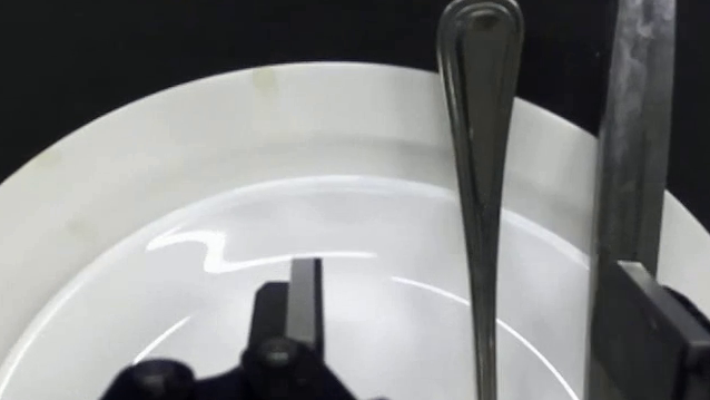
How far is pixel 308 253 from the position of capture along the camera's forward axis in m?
0.19

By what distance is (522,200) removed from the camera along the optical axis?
0.19 m

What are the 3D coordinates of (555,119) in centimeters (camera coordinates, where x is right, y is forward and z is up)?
(4.7, 18.2, 1.9)

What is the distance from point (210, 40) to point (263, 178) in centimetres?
4.0

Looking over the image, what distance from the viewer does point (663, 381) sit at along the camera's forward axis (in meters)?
0.13

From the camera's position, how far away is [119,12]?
19.4cm

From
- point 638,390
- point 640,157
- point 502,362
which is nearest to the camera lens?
point 638,390

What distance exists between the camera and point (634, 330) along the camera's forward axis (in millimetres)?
148

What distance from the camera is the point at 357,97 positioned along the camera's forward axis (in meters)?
0.18

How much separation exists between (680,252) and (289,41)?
4.32 inches

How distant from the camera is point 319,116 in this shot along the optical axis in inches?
7.17

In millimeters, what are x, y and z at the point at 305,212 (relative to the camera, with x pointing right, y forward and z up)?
(-13, 191, -3)

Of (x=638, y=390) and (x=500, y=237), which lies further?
(x=500, y=237)

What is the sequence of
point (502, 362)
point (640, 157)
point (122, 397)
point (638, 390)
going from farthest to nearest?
point (502, 362) > point (640, 157) > point (638, 390) > point (122, 397)

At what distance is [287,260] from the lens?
194 millimetres

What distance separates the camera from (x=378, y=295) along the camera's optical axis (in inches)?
7.80

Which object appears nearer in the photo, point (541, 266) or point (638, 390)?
point (638, 390)

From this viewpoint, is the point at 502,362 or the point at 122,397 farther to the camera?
the point at 502,362

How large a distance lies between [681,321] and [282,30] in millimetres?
116

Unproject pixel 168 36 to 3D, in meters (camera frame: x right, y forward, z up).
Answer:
(-0.048, 0.195, 0.042)

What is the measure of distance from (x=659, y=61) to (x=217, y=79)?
0.10m

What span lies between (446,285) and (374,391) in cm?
3.4
